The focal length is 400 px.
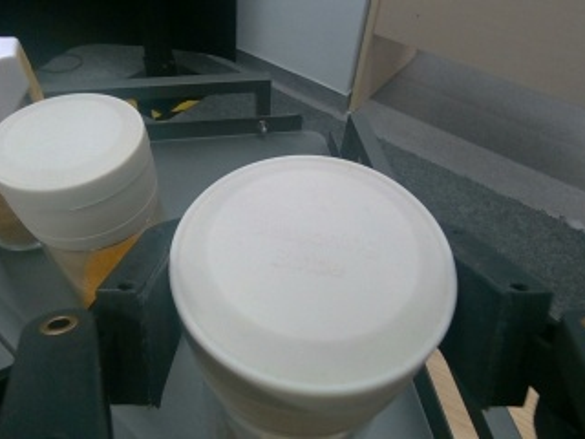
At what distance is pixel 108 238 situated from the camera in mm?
154

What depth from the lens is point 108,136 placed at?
0.147 m

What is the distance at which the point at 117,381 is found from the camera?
0.245 feet

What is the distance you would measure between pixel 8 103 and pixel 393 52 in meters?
1.956

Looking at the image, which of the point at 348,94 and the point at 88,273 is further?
the point at 348,94

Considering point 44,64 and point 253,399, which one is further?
point 44,64

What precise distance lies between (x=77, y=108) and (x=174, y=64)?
71.65 inches

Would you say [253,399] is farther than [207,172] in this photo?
No

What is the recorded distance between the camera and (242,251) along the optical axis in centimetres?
8.4

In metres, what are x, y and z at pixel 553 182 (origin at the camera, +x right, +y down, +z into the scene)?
(1.018, -0.147, 1.621)

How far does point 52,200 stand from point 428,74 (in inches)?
86.04

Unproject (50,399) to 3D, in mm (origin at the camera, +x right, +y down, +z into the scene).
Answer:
(-33, 24, 51)

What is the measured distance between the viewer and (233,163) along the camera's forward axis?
386mm

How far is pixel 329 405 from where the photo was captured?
2.75 inches

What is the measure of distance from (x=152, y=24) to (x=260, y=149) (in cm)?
152.7

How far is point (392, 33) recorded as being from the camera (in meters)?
1.501

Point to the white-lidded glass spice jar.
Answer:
[315,293]

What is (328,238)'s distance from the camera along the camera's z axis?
8.7 cm
